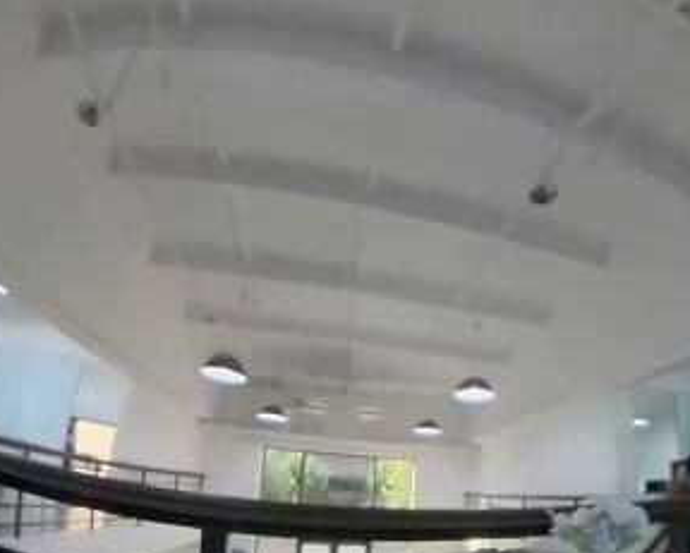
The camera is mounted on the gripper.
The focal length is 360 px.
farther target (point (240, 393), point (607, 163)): Point (240, 393).
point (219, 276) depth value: 4.8 m.
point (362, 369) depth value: 6.0 m.
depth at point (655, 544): 1.6 m.
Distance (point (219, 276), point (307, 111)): 2.5 m.
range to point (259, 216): 4.0 m.
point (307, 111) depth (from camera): 3.0 m.
